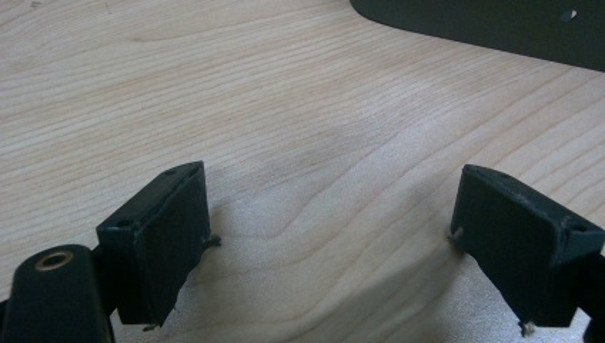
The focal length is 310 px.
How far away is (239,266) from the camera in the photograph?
97 mm

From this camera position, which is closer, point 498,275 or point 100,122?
point 498,275

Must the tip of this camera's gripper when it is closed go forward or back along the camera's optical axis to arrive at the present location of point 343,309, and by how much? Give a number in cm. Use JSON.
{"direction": "back", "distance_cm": 2.1}

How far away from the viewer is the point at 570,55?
0.131 m

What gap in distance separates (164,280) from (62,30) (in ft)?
0.476

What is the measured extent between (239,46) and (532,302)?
0.136 meters

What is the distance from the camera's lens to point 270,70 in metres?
0.134

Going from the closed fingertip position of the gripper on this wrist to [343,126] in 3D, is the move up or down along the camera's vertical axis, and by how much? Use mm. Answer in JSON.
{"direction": "up", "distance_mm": 25}

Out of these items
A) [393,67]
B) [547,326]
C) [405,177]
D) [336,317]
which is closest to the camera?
[547,326]

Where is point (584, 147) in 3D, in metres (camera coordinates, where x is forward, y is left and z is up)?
(0.118, -0.108, 0.009)

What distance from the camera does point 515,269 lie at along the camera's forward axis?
67mm

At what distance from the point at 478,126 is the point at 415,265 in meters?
0.063

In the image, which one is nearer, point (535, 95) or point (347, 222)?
point (347, 222)

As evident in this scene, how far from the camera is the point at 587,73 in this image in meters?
0.134

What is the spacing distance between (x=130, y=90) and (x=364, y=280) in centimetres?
11.7

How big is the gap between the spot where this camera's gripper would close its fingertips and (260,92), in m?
0.051

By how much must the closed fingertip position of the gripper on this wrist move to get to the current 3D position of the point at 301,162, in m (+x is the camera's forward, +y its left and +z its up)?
(0.000, 0.010, 0.011)

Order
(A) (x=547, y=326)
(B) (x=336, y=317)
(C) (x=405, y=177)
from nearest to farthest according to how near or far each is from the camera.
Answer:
1. (A) (x=547, y=326)
2. (B) (x=336, y=317)
3. (C) (x=405, y=177)

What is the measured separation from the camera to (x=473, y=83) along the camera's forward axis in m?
0.131

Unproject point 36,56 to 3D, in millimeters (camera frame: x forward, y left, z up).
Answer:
(135, 117, 51)

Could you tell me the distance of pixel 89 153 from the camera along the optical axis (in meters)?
0.114

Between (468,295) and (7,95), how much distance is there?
187 millimetres

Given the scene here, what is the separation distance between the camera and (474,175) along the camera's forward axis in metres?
0.079

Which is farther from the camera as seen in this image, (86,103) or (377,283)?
(86,103)

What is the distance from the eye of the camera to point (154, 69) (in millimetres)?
133

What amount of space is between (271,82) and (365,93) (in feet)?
0.130

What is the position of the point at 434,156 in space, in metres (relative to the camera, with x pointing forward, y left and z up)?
(0.115, -0.049, 0.006)
